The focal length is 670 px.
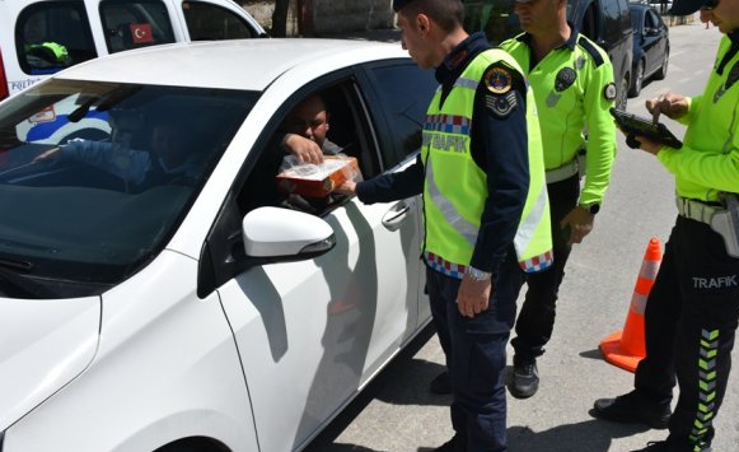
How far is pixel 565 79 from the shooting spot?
274 cm

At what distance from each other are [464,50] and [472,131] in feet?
0.86

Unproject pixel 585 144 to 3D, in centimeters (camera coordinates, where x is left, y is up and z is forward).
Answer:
(-95, 36, 290)

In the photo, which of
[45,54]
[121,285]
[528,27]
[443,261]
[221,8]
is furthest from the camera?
[221,8]

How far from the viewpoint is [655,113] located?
243 centimetres

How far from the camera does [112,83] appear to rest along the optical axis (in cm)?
256

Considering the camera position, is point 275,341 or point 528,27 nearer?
point 275,341

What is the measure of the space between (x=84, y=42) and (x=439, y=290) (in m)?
4.39

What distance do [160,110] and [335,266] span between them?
823mm

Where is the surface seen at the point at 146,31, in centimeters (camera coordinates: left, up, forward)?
(194, 170, 594)

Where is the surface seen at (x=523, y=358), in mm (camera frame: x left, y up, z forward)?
(-749, -643, 3239)

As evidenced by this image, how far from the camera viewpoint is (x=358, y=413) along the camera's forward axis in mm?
3035

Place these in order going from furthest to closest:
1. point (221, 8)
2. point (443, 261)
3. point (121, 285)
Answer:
point (221, 8) → point (443, 261) → point (121, 285)

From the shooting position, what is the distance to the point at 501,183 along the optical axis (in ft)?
6.33

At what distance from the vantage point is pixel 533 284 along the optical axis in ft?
10.1

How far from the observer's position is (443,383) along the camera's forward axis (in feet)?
10.4

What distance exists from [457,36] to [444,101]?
20cm

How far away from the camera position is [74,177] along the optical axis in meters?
2.29

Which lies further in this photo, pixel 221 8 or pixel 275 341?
pixel 221 8

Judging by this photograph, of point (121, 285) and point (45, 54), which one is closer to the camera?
point (121, 285)

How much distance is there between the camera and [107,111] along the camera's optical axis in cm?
246

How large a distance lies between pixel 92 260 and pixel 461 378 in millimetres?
1219

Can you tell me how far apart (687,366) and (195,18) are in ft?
18.4
